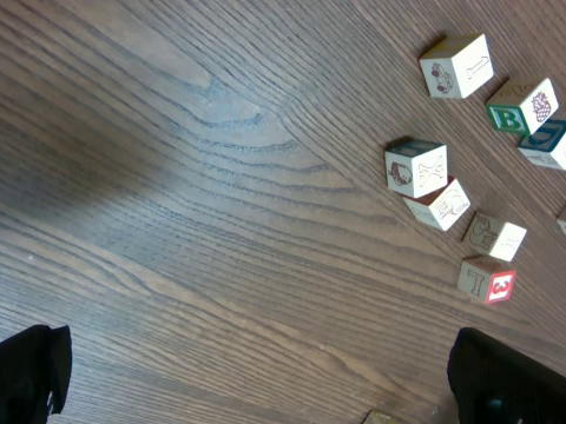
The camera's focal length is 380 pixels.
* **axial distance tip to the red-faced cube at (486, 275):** 20.2 cm
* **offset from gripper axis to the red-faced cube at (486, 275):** 20.9 cm right, 12.0 cm down
